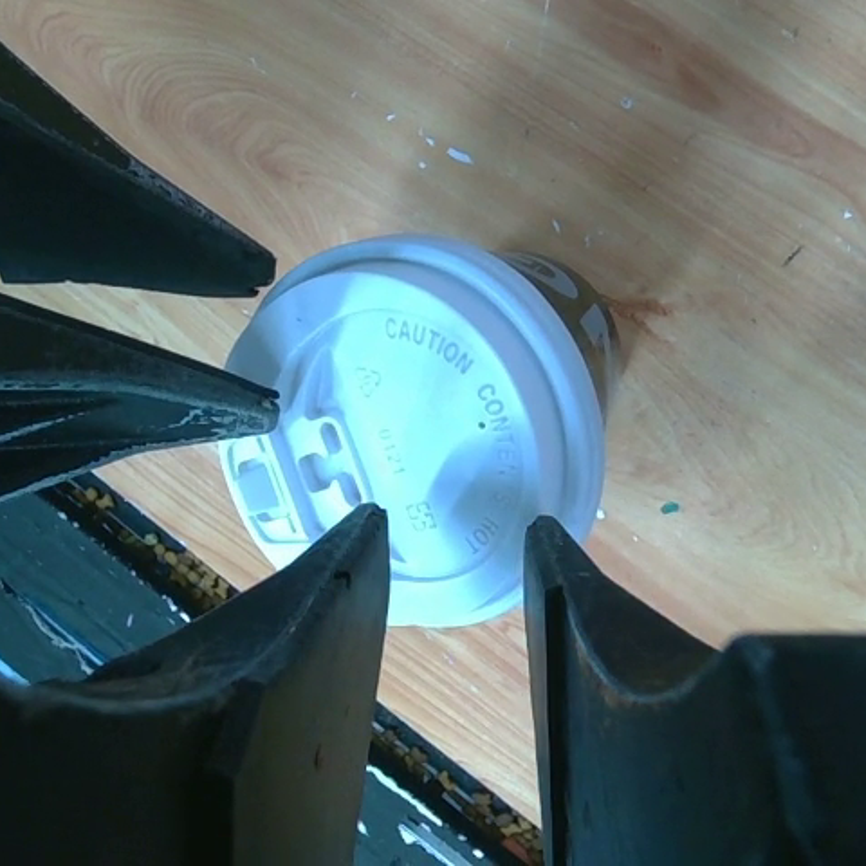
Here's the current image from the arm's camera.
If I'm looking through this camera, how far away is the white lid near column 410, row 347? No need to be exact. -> approx. 15cm
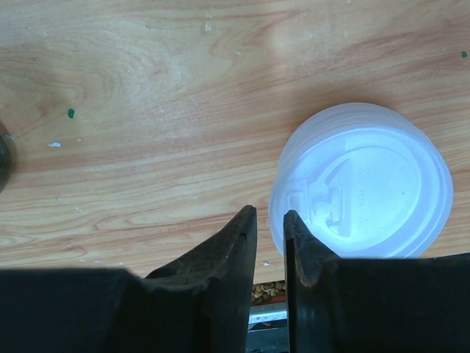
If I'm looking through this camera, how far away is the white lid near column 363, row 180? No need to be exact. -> approx. 16cm
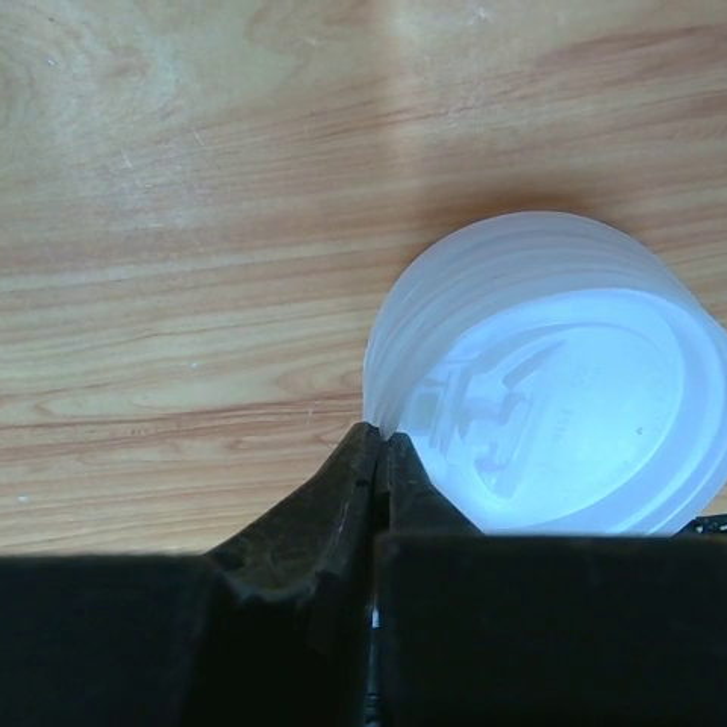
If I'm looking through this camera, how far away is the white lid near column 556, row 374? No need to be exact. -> approx. 15cm
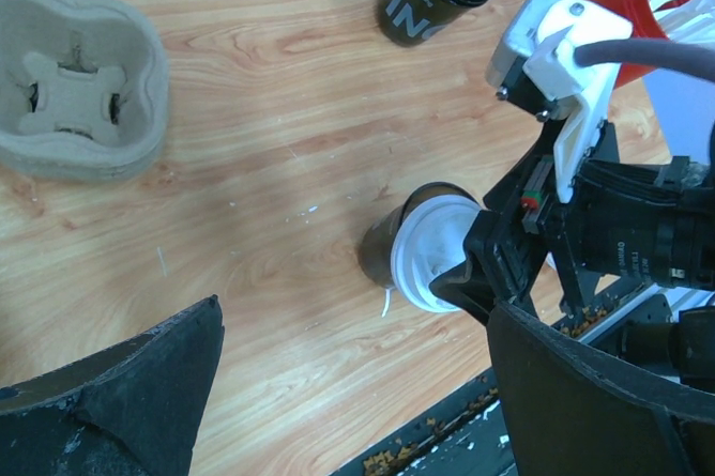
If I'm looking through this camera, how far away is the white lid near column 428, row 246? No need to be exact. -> approx. 33cm
